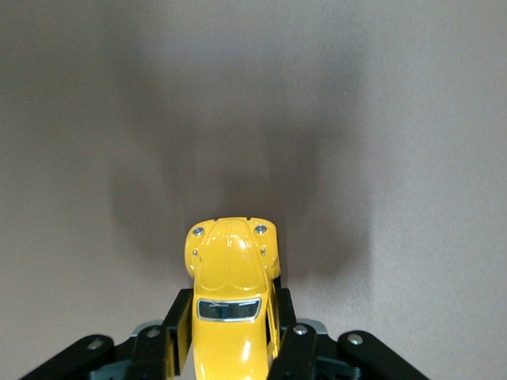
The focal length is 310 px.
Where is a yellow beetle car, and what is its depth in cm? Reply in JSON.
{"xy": [231, 252], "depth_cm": 14.0}
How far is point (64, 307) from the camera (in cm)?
18.5
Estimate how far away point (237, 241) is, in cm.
14.2
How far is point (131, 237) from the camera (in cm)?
17.4
